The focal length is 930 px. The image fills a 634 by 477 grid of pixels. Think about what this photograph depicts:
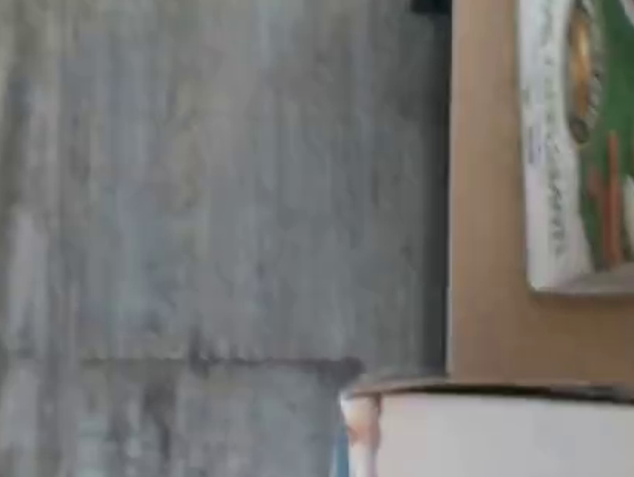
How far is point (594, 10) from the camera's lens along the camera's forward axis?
10.81 inches

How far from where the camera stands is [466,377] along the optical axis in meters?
0.357

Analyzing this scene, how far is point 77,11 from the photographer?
45.9 cm

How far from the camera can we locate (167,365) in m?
0.432

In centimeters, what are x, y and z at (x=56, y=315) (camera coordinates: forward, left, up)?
(43.5, 12.1, -3.6)

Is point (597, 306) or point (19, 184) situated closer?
point (597, 306)

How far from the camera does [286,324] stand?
43.6cm

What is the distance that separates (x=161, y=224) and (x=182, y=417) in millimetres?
91

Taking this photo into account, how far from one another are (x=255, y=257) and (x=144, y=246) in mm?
52

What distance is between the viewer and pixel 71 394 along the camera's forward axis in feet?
1.410

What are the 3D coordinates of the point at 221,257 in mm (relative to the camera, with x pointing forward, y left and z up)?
(441, 45, -9)

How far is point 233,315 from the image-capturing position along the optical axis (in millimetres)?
436

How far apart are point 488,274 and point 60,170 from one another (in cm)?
21.1

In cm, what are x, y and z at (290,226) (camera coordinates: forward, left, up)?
(44.4, 1.3, 0.6)

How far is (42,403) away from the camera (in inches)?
16.90

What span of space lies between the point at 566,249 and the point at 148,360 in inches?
8.33

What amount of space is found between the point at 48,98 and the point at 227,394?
0.541 feet

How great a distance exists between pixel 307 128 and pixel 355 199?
0.042 metres

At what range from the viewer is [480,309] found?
360mm

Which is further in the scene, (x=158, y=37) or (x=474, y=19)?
(x=158, y=37)
